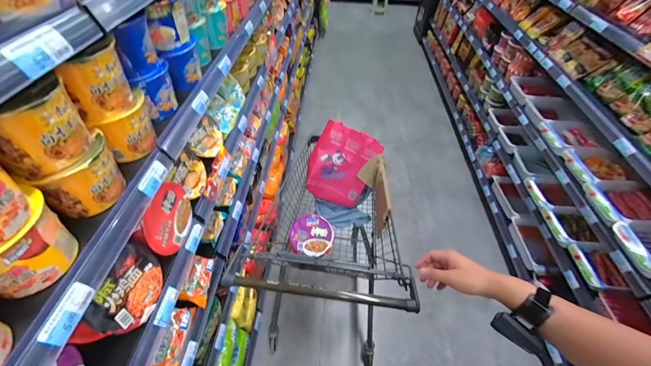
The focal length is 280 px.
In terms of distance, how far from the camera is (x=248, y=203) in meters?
1.301

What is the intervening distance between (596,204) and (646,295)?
1.086 feet

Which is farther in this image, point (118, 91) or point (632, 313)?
point (632, 313)

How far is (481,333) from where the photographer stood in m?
1.416

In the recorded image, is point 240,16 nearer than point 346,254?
Yes

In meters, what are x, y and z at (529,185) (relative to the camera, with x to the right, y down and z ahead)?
(1.118, 0.016, 1.542)

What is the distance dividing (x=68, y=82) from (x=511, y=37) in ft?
7.277

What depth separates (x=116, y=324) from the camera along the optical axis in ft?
1.766

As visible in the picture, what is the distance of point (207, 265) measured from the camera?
88.5cm

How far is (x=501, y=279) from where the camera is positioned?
19.16 inches

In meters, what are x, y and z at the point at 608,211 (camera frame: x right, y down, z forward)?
(1.071, 0.108, 1.066)

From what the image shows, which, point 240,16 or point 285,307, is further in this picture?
point 285,307

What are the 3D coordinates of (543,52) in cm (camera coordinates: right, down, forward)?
(115.4, -69.2, 149.3)

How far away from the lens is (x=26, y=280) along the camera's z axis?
0.375 meters

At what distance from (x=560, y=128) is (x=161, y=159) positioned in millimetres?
1776

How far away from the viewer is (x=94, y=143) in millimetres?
464

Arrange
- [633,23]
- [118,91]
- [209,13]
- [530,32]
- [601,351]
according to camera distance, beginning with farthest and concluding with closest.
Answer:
[530,32] → [633,23] → [209,13] → [118,91] → [601,351]

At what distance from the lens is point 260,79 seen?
4.424 ft

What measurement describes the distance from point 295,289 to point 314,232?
1.622 feet

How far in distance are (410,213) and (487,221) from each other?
1.690ft

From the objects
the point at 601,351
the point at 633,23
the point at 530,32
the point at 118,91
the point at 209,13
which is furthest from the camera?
the point at 530,32

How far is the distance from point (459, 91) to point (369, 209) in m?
1.834

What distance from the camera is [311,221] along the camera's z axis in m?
1.232
